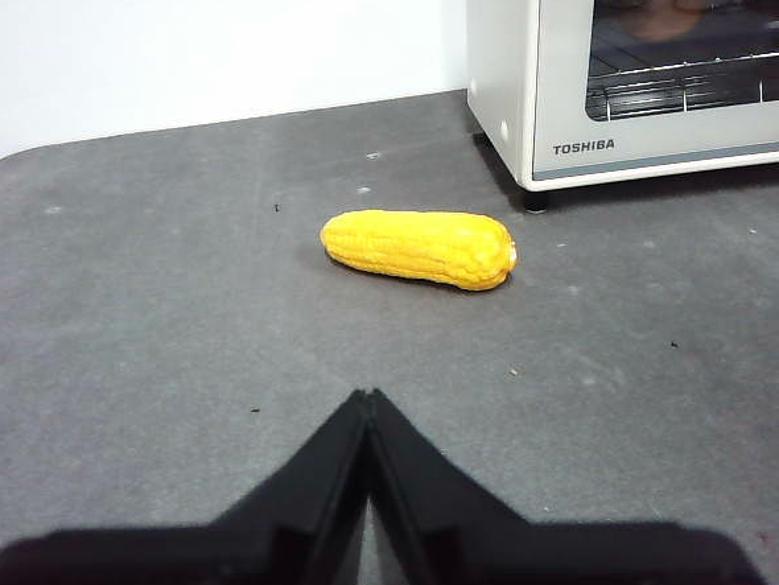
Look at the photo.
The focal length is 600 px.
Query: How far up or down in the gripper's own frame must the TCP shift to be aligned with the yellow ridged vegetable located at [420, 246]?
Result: 3.3 centimetres down.
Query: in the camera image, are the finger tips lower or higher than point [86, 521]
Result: Higher.
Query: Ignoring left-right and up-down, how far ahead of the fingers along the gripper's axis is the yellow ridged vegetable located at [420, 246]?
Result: 24.8 centimetres.
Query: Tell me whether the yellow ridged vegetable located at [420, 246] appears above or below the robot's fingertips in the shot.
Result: Above.
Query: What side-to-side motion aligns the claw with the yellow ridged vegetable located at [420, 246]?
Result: 3.2 centimetres right.
